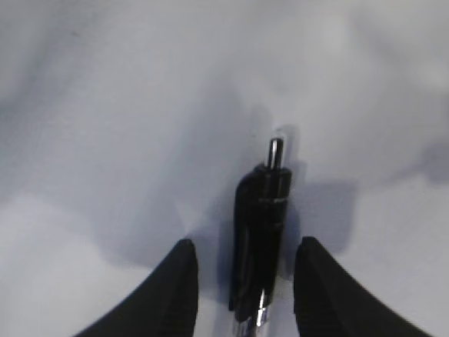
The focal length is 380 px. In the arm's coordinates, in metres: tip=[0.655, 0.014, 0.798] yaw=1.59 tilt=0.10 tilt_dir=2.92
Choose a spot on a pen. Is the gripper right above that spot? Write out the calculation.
Pen: pixel (260, 223)
Where the gripper would land: (244, 249)
Error right in the image ≈ 0.004 m
Error up in the image ≈ 0.013 m
Image right, in the arm's axes = (cos(yaw), sin(yaw)) = (cos(1.59), sin(1.59)) = (-0.019, 1.000)
Image up, in the arm's axes = (-sin(yaw), cos(yaw)) = (-1.000, -0.019)
Move = error right × image right + error up × image up = 0.004 × (-0.019, 1.000) + 0.013 × (-1.000, -0.019) = (-0.013, 0.004) m
Target = tip + move = (0.655, 0.014) + (-0.013, 0.004) = (0.642, 0.018) m
Length of the move = √((-0.013)² + 0.004²) = 0.014 m
Lined up (within 0.02 m)? 0.014 < 0.02, so yes
